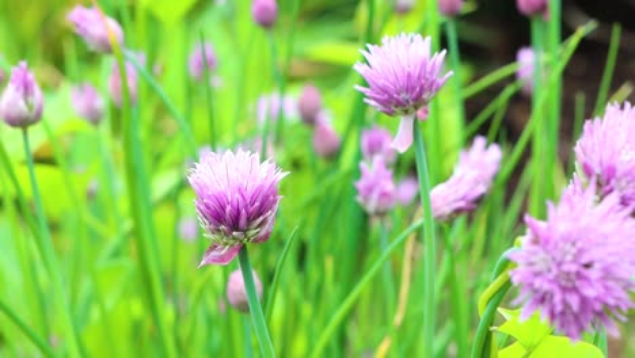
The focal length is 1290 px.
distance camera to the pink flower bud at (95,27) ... 47.6cm
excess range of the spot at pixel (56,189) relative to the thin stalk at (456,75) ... 12.1cm
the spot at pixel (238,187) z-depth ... 30.7cm
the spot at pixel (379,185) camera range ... 43.2cm
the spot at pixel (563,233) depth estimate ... 27.5cm
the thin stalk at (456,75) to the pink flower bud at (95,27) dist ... 14.2cm
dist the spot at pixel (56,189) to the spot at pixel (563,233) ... 40.1cm
